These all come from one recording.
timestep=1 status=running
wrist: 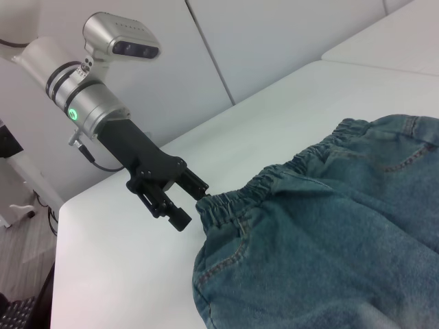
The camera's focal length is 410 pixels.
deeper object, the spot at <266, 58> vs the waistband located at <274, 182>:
spot at <266, 58>
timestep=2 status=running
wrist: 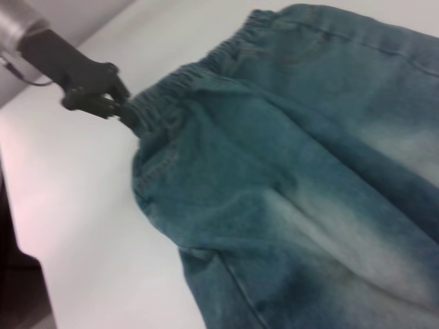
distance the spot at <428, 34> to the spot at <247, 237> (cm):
27.9
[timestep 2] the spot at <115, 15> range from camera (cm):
80.3
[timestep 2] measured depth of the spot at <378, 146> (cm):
36.7
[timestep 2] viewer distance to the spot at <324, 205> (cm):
34.8
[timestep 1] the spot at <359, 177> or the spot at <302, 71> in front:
spot at <359, 177>
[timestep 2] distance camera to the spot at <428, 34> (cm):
42.6
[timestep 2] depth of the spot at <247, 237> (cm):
36.1
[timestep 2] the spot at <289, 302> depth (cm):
31.6
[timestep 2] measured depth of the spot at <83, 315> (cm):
41.1
